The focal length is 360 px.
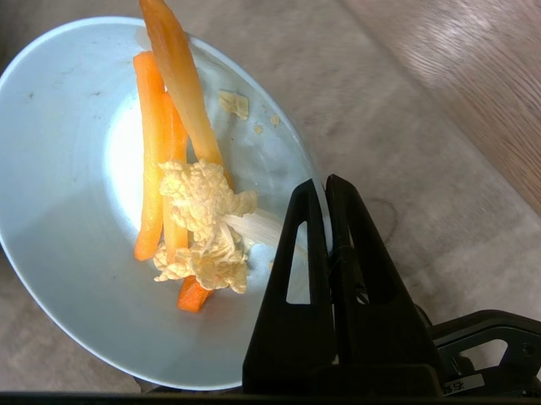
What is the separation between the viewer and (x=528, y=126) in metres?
0.628

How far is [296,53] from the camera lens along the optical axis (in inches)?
16.41

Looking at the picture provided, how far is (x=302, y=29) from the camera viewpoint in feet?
1.390

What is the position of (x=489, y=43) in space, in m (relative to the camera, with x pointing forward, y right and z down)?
(0.593, 0.375, -0.273)

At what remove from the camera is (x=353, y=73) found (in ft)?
1.338

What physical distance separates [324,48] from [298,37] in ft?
0.108

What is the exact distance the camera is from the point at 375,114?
0.403 m

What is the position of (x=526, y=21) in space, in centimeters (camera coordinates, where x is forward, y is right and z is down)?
(55.8, 41.7, -29.6)

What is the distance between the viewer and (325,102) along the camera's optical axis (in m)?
0.399

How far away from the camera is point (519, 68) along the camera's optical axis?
0.594 meters

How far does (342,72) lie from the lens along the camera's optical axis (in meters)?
0.407

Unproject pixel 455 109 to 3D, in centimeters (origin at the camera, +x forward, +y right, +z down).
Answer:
(64.4, 34.1, -17.2)

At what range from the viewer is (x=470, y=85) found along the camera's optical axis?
2.040 feet

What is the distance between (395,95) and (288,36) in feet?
0.472
